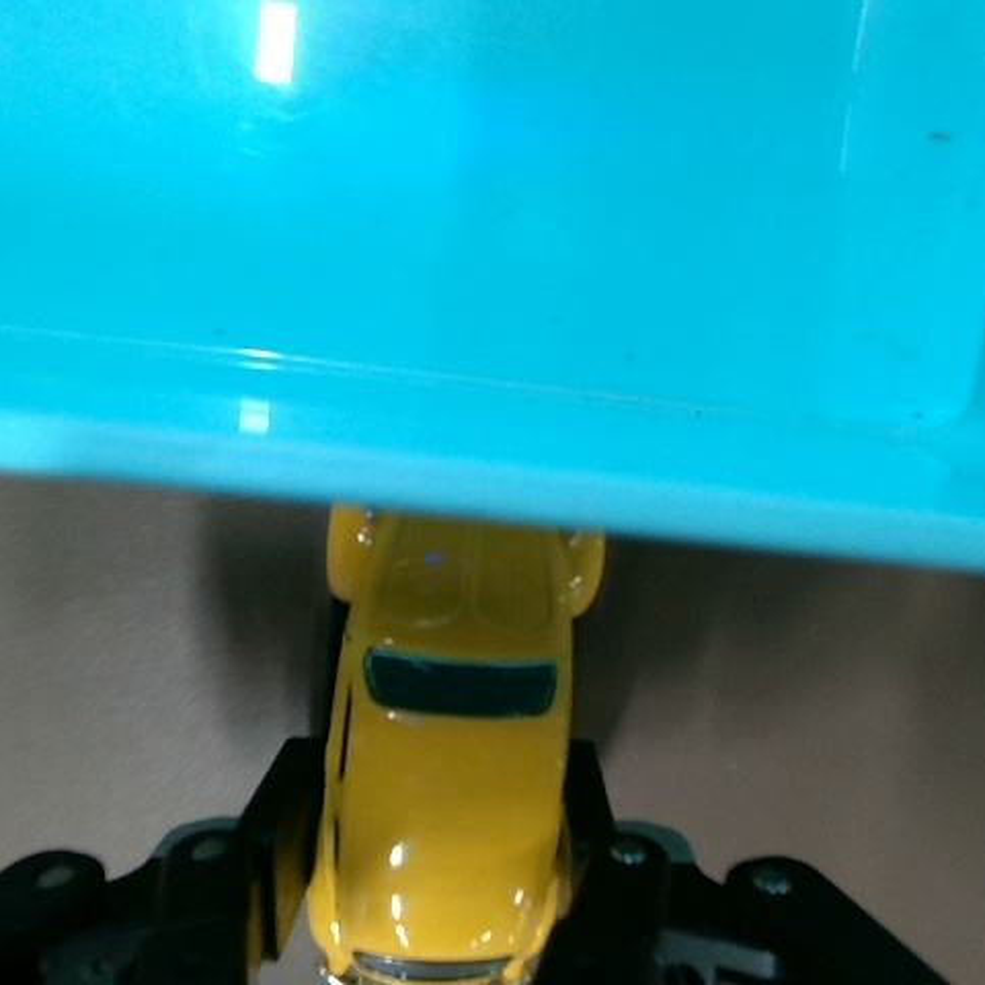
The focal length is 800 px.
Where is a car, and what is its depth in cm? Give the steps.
Pixel: (442, 871)
Edges: (328, 742), (565, 766)
Apparent span = √((565 − 328)² + (766 − 742)²) = 238 px
Physical span ≈ 3.8 cm
Distance = focal length × physical span / apparent span = 800 × 3.8 / 238 = 12.8 cm
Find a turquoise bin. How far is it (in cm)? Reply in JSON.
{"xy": [725, 271], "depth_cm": 15.8}
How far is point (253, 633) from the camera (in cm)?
16.6
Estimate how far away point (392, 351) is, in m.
0.154
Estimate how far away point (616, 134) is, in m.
0.153
